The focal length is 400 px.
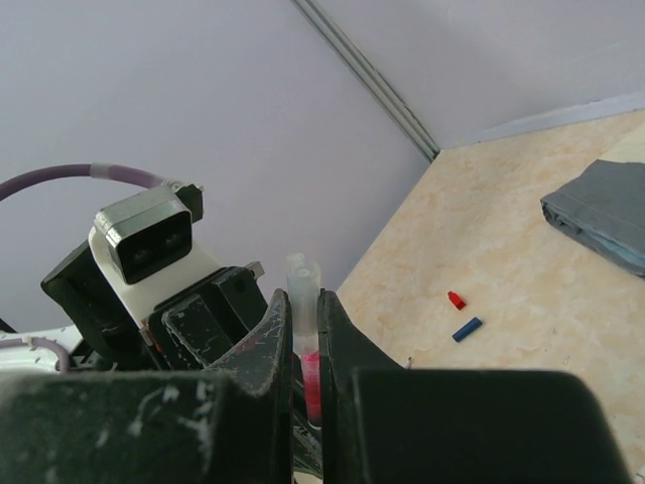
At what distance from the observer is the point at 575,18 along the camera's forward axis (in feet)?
1.796

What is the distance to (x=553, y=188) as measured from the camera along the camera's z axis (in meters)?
0.576

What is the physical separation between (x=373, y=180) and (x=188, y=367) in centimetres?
79.2

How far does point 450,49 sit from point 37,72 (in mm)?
734

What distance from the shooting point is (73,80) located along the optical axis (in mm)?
693

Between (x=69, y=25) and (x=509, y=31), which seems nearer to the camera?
(x=509, y=31)

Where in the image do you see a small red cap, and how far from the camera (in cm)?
(457, 299), 55.3 cm

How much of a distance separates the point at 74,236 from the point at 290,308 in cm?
73.2

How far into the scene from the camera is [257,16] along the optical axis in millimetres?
809

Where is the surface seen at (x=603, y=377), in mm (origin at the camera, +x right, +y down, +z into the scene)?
(261, 123, 362)

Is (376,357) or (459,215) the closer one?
(376,357)

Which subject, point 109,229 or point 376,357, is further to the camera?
point 109,229

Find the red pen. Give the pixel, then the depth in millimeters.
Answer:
[310,378], 161 millimeters

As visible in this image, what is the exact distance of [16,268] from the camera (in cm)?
68.5

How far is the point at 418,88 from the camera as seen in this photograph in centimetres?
86.4

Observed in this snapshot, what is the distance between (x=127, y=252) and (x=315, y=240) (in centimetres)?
70.7

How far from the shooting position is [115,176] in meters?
0.224

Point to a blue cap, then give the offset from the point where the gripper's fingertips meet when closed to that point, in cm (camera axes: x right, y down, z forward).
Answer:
(467,329), offset (19.0, 8.8, 35.9)

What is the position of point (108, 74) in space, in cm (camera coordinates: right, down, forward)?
(-39.1, -31.2, 71.3)

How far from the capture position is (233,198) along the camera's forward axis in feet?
2.682
